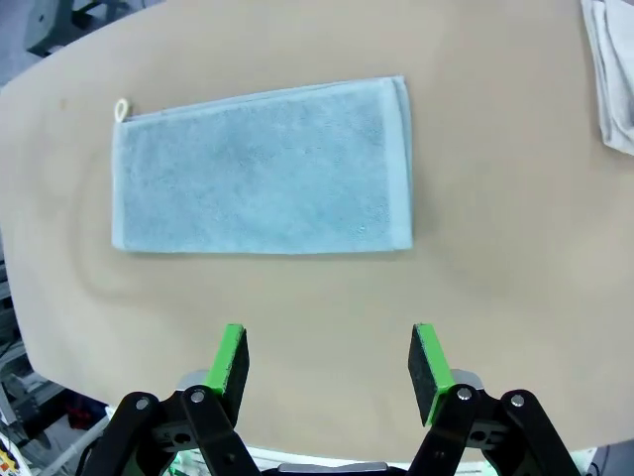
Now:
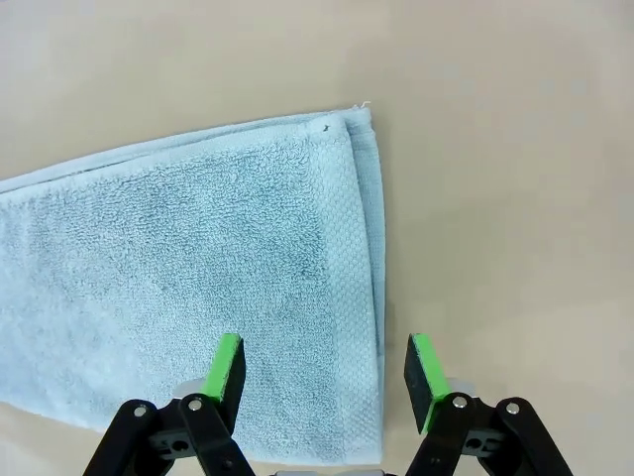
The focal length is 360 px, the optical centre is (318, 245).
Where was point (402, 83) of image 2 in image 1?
[419, 67]
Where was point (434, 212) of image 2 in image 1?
[433, 120]
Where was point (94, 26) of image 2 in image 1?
[269, 29]
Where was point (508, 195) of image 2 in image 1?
[468, 114]
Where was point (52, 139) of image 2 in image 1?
[242, 83]
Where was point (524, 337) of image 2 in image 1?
[485, 186]
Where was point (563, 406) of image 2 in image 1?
[520, 239]
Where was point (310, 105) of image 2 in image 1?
[380, 75]
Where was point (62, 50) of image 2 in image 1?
[248, 38]
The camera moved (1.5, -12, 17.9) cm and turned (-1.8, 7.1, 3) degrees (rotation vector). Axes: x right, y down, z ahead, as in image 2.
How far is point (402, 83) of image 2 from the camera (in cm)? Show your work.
Same point in image 1: (419, 67)
Lens distortion: too large to triangulate
Depth ≈ 13.6 cm
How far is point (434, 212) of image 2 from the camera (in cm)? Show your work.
Same point in image 1: (433, 120)
Lens distortion: too large to triangulate
Depth ≈ 14.6 cm
